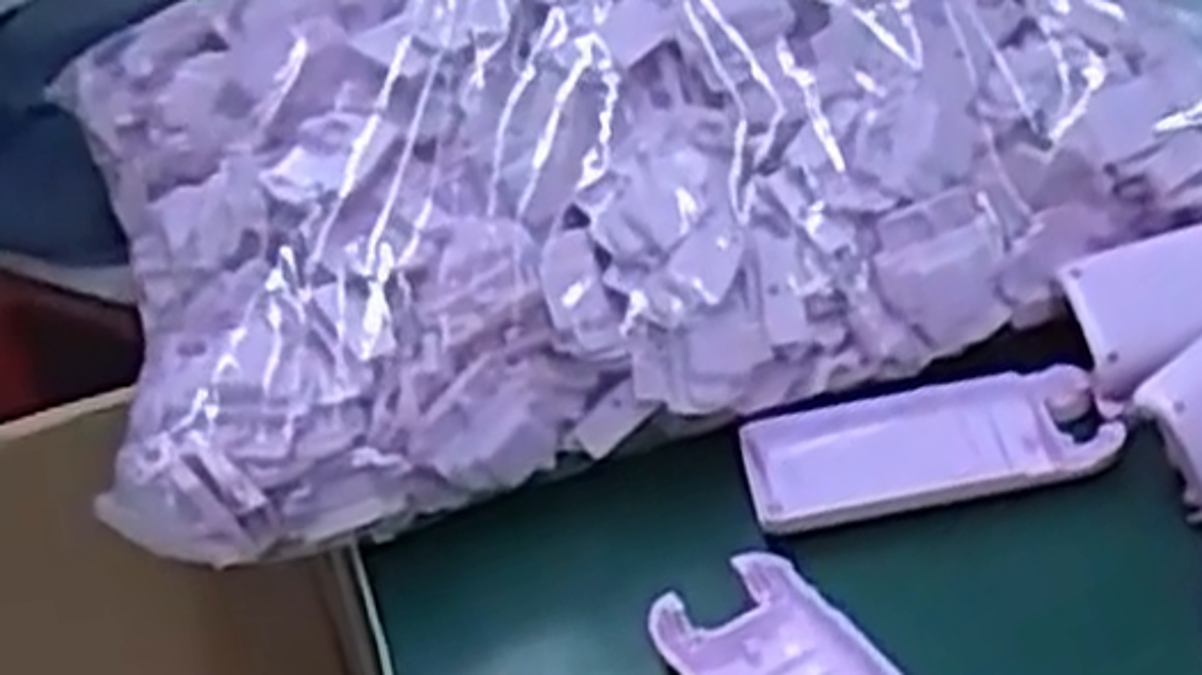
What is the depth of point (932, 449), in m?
0.497
